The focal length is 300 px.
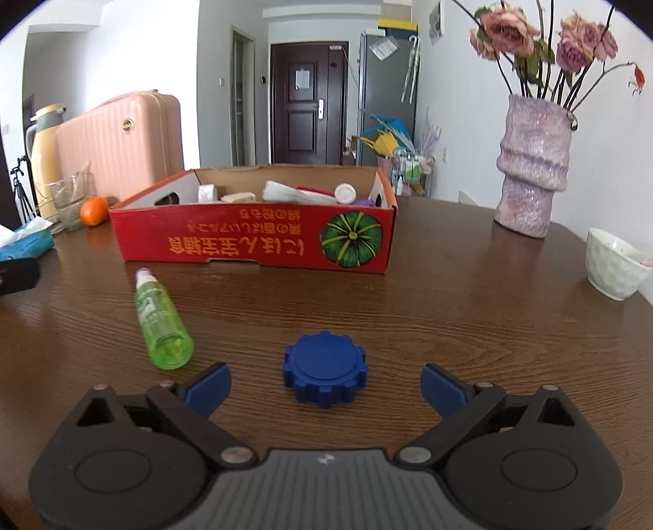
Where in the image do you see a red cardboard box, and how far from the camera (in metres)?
(253, 241), 0.297 metres

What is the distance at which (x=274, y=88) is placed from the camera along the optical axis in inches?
152.08

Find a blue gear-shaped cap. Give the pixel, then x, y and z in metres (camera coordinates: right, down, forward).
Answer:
[325,373], at (-0.001, 0.046, 0.175)

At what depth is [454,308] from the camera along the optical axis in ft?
0.86

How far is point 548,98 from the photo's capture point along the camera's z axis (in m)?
0.33

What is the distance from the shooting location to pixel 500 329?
23.6 centimetres

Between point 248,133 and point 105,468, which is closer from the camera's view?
point 105,468

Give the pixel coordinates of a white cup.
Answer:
[616, 263]

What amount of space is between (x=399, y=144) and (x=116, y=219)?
240.4cm

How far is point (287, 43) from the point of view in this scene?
11.161 ft

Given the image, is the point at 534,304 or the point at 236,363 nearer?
the point at 236,363

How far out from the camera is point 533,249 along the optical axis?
0.40 m

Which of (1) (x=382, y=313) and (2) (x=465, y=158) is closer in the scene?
(1) (x=382, y=313)

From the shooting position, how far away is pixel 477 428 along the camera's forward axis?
6.7 cm

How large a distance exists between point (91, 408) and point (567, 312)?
0.39m

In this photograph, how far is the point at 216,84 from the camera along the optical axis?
2.42 metres

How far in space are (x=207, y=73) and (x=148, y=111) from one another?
270.2 centimetres

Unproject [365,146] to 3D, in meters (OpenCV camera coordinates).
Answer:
(0.376, -1.451, 2.715)

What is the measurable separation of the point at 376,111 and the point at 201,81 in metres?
1.71

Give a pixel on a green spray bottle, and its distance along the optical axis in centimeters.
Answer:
[161, 322], 18.8 centimeters

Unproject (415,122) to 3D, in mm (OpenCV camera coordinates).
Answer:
(842, -1656, 2492)
